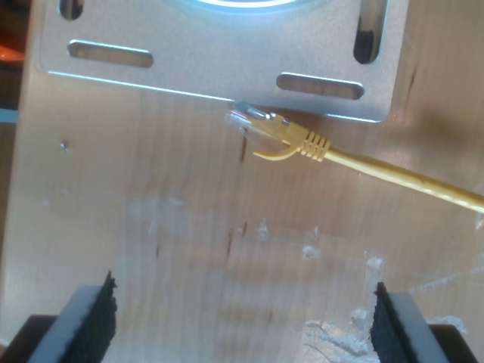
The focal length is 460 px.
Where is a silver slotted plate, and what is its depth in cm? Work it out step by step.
Position in the image: (228, 61)
Edge pixels: (35, 61), (398, 61)
Size in the image = 398 − 35 = 363 px
Real size ≈ 12.9 cm
Distance from the camera = focal length × real size ÷ size in the image = 460 × 12.9 ÷ 363 = 16.3 cm
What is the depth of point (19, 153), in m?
0.175
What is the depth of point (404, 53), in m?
0.167
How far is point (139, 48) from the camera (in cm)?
16.2
